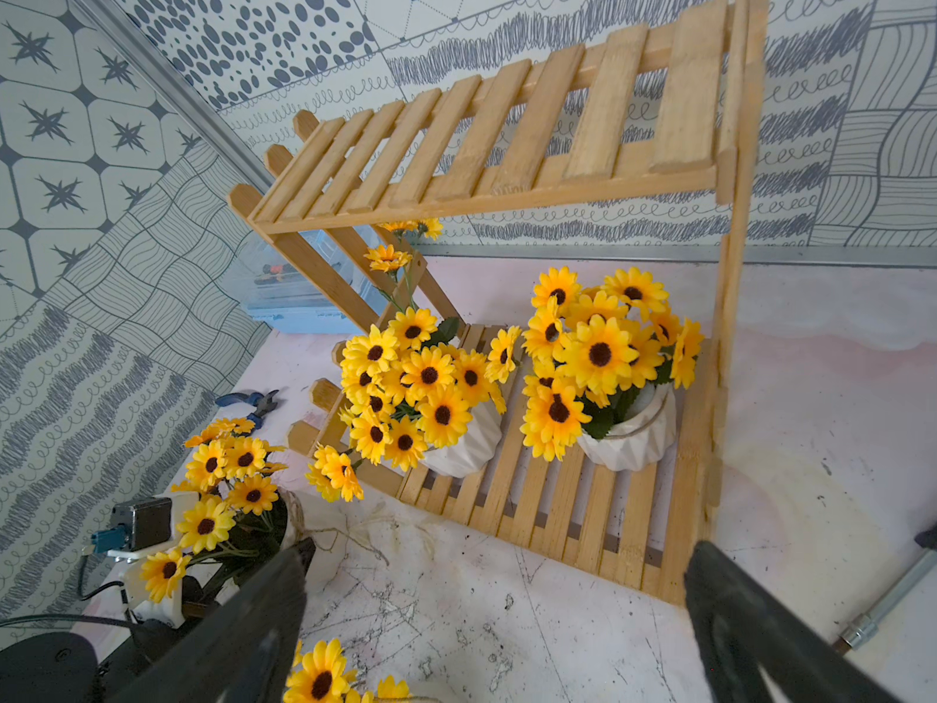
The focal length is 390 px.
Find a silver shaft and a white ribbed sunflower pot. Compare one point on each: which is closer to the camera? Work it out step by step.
Silver shaft: pixel (859, 631), depth ≈ 24.2 cm
White ribbed sunflower pot: pixel (457, 460), depth ≈ 36.4 cm
Compare the depths: 24.2 < 36.4
Closer to the camera: silver shaft
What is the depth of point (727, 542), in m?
0.301
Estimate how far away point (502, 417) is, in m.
0.422
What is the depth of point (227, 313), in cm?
70.2
